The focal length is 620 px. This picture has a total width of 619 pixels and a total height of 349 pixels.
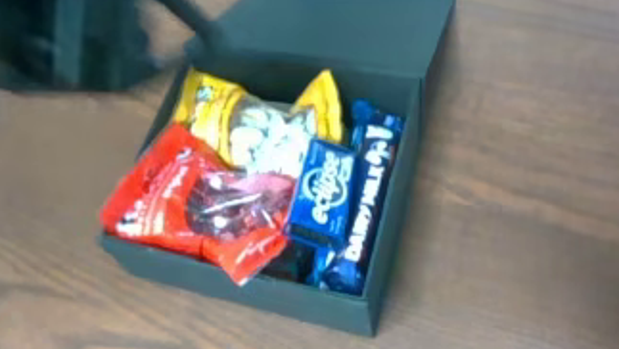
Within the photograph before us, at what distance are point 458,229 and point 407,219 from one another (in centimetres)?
4.0

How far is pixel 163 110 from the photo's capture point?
0.497 metres

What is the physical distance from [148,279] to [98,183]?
119 millimetres

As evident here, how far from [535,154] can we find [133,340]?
353 mm

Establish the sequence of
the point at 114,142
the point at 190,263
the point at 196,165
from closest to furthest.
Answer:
the point at 190,263 → the point at 196,165 → the point at 114,142

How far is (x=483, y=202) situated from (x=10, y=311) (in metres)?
0.399

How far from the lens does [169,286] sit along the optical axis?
0.496 metres

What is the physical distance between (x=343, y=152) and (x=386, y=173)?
0.110 ft

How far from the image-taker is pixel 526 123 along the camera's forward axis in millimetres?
533

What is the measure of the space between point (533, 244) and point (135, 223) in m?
0.296

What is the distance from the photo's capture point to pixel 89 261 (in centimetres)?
51.7

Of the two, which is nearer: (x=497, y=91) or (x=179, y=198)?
(x=179, y=198)

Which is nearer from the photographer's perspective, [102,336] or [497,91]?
[102,336]

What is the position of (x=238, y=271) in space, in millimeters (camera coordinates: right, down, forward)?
(-47, 63, 403)

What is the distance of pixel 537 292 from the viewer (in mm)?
459

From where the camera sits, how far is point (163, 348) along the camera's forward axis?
471mm

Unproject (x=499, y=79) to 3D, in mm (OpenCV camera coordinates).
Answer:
(164, -83, 560)

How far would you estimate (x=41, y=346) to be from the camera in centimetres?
48.3

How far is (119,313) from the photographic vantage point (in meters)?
0.490

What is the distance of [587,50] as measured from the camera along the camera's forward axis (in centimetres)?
56.3

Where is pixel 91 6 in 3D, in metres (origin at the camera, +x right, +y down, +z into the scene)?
(-0.086, -0.066, 0.239)

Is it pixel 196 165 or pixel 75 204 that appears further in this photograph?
pixel 75 204

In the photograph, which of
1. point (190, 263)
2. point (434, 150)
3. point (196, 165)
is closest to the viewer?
point (190, 263)
